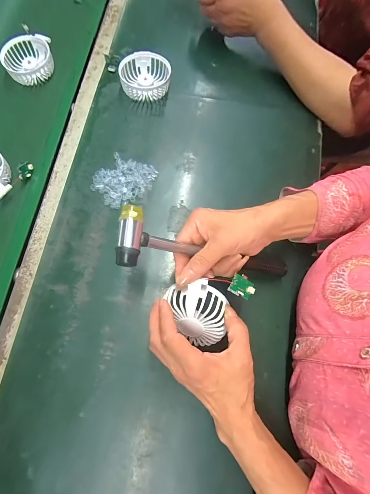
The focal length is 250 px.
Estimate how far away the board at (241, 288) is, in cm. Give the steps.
Endpoints: (231, 280), (254, 293)
Physical size ≈ 3.0 cm
Size in the image = sqrt((254 - 231)^2 + (293 - 280)^2) = 26 px
Depth = focal length * physical size / size in the image = 250 * 3.0 / 26 = 28.8 cm
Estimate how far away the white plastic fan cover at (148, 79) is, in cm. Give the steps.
Endpoints: (118, 73), (171, 73)
Physical size ≈ 9.6 cm
Size in the image = 171 - 118 = 53 px
Depth = focal length * physical size / size in the image = 250 * 9.6 / 53 = 45.3 cm
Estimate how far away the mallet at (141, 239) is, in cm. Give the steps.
Endpoints: (115, 254), (285, 265)
Physical size ≈ 20.1 cm
Size in the image = sqrt((285 - 115)^2 + (265 - 254)^2) = 170 px
Depth = focal length * physical size / size in the image = 250 * 20.1 / 170 = 29.6 cm
